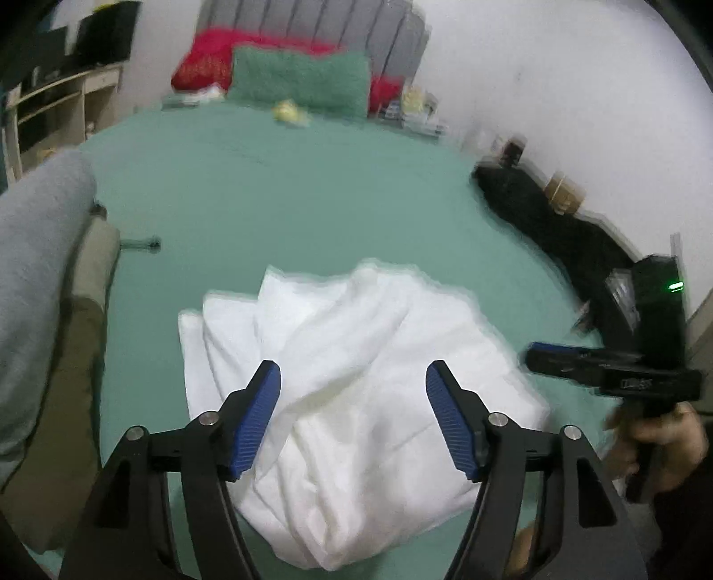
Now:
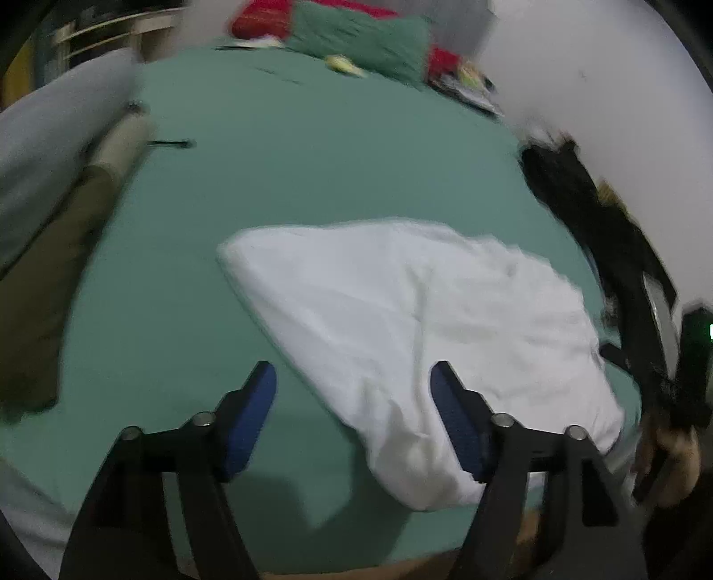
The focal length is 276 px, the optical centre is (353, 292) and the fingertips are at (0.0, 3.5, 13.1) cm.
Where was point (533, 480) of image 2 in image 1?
[528, 481]
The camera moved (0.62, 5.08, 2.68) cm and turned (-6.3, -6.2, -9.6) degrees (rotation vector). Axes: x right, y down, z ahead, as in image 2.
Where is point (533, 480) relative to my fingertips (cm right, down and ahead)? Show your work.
In image 1: (528, 481)
Lens distortion: too large to triangulate
Estimated depth ≈ 14.0 cm
Right of the camera ≈ 13.9 cm
Down from the camera ≈ 14.5 cm
Offset = (right, down, depth) - fingertips = (13.9, 14.5, 14.0) - (0.0, 3.5, 13.1) = (13.9, 11.0, 0.9) cm
Between the fingers? no
